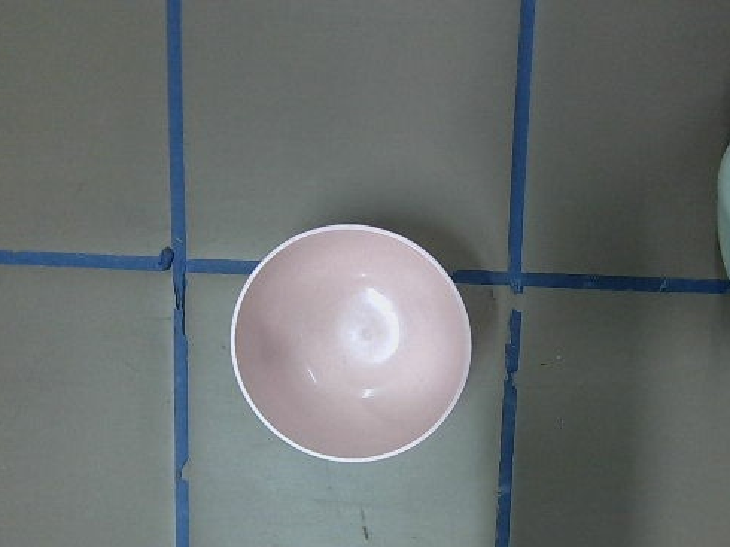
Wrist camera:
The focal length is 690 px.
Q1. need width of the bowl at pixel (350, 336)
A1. 15.2cm

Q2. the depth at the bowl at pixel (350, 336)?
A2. 49.0cm

